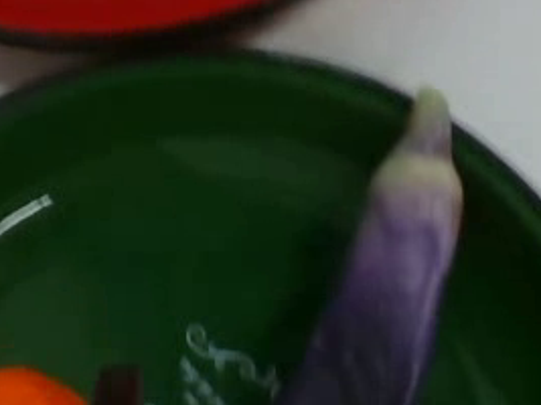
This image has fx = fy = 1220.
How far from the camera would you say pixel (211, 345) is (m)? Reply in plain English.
The z-distance from the camera to pixel (211, 345) is 0.332 m.
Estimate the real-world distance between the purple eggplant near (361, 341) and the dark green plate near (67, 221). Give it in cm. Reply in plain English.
The distance from the purple eggplant near (361, 341) to the dark green plate near (67, 221) is 9.3 cm.
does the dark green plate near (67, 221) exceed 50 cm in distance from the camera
nope
